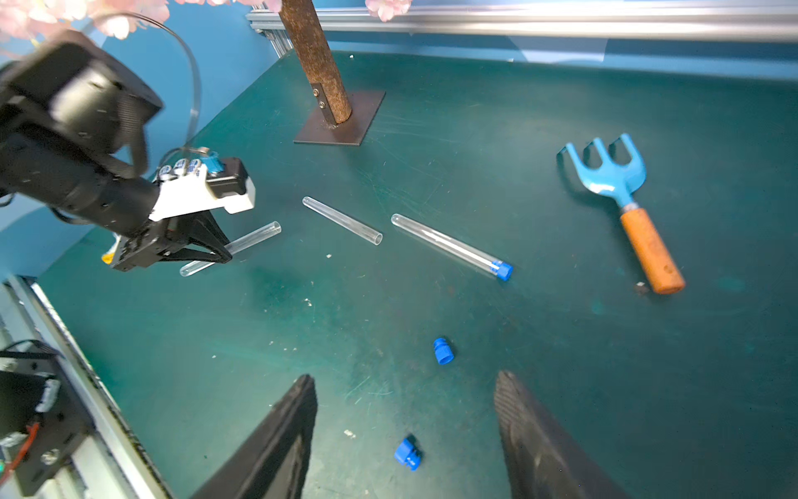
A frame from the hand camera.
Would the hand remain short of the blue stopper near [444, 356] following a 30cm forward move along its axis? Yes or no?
No.
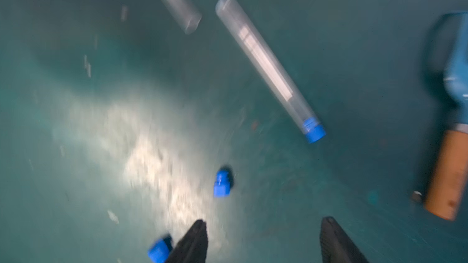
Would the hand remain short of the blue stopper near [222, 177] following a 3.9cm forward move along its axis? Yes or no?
Yes.
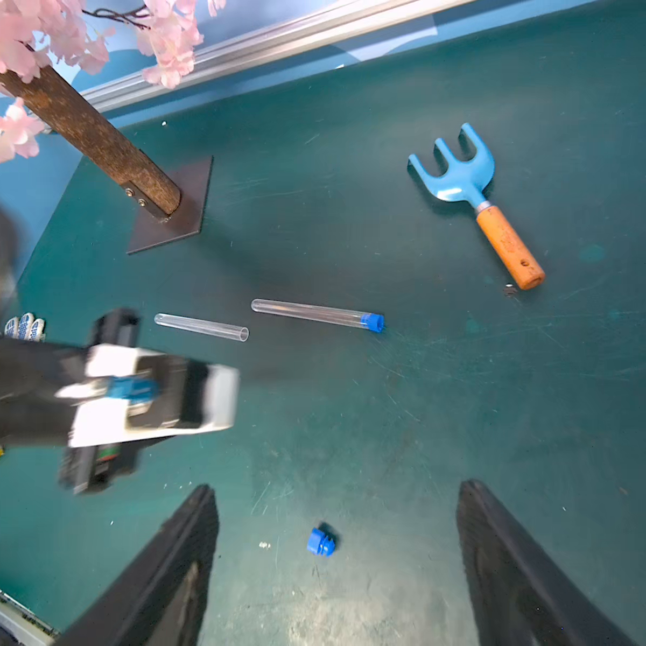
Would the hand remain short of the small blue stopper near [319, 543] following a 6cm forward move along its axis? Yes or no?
Yes.
